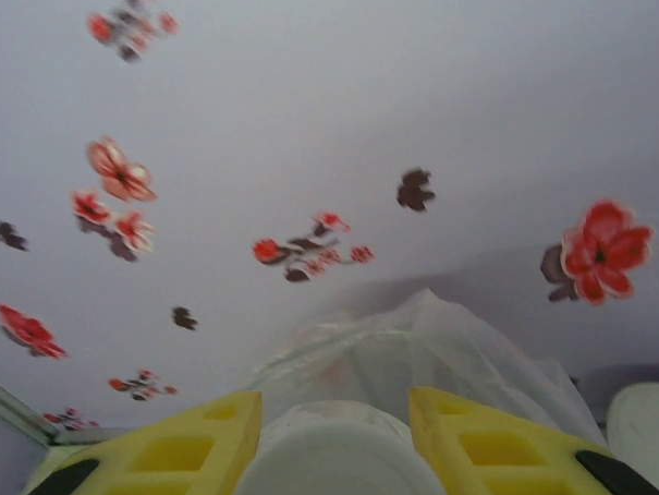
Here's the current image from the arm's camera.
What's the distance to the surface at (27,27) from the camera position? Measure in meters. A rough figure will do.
0.33 m
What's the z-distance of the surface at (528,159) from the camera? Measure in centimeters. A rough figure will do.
33 cm
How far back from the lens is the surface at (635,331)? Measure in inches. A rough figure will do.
17 in
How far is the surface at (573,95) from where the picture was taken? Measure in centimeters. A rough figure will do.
30 cm
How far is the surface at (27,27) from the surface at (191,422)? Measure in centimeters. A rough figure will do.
39 cm
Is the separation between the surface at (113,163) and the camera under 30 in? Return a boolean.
true
